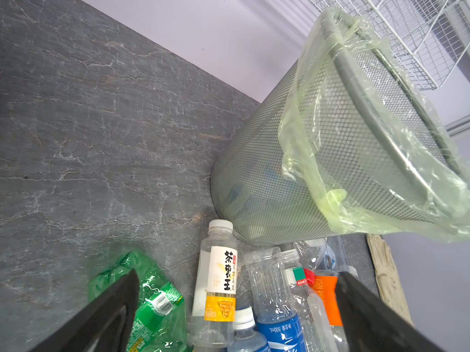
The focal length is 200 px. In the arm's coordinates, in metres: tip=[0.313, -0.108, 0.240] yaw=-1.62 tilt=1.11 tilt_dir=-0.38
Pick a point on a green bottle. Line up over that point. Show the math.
Green bottle: at (159, 304)
Spot straight below the gripper: (135, 297)
Gap right in the picture ≈ 0.026 m
Gap up in the picture ≈ -0.008 m
Picture right, in the arm's axes = (cos(yaw), sin(yaw)) = (cos(-1.62), sin(-1.62)) = (-0.049, -0.999)
Picture up, in the arm's axes = (-sin(yaw), cos(yaw)) = (0.999, -0.049)
Move = gap right × picture right + gap up × picture up = 0.026 × (-0.049, -0.999) + (-0.008) × (0.999, -0.049) = (-0.009, -0.026) m
New position = tip + move = (0.313, -0.108) + (-0.009, -0.026) = (0.304, -0.134) m
Distance to move = √((-0.009)² + (-0.026)²) = 0.028 m
Lined up to begin with (within 0.02 m)? 0.028 ≥ 0.02, so no
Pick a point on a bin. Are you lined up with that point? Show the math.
Bin: at (327, 152)
Spot straight below the gripper: (135, 297)
Gap right in the picture ≈ 0.095 m
Gap up in the picture ≈ 0.102 m
Picture right, in the arm's axes = (cos(yaw), sin(yaw)) = (cos(-1.62), sin(-1.62)) = (-0.049, -0.999)
Picture up, in the arm's axes = (-sin(yaw), cos(yaw)) = (0.999, -0.049)
Move = gap right × picture right + gap up × picture up = 0.095 × (-0.049, -0.999) + 0.102 × (0.999, -0.049) = (0.097, -0.100) m
New position = tip + move = (0.313, -0.108) + (0.097, -0.100) = (0.410, -0.208) m
Distance to move = √(0.097² + (-0.100)²) = 0.139 m
Lined up (within 0.02 m)? 0.139 ≥ 0.02, so no
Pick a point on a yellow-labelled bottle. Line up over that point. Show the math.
Yellow-labelled bottle: at (218, 283)
Spot straight below the gripper: (135, 297)
Gap right in the picture ≈ 0.090 m
Gap up in the picture ≈ 0.014 m
Picture right, in the arm's axes = (cos(yaw), sin(yaw)) = (cos(-1.62), sin(-1.62)) = (-0.049, -0.999)
Picture up, in the arm's axes = (-sin(yaw), cos(yaw)) = (0.999, -0.049)
Move = gap right × picture right + gap up × picture up = 0.090 × (-0.049, -0.999) + 0.014 × (0.999, -0.049) = (0.010, -0.091) m
New position = tip + move = (0.313, -0.108) + (0.010, -0.091) = (0.323, -0.199) m
Distance to move = √(0.010² + (-0.091)²) = 0.092 m
Lined up to begin with (within 0.02 m)? 0.092 ≥ 0.02, so no
